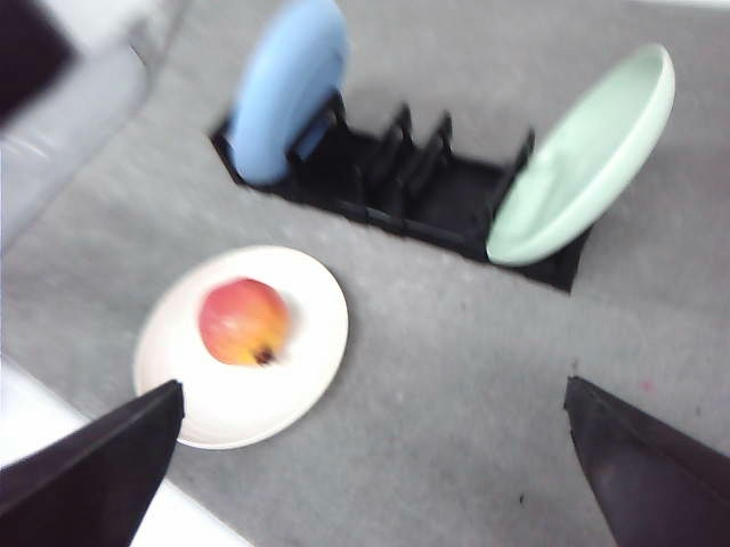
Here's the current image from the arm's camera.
Q: Are the camera and the spot at 463,528 less than 20 cm apart?
A: No
Q: How far off is the spot at 266,78 from whoever took this picture?
A: 44.6 cm
Q: Estimate the distance from the camera to the spot at 432,125.
A: 62.8 cm
Q: Work out how far the spot at 657,230 is from the camera's viewpoint.
A: 48.6 cm
Q: How far from the camera would you say the spot at 676,324 is?
A: 43.1 cm
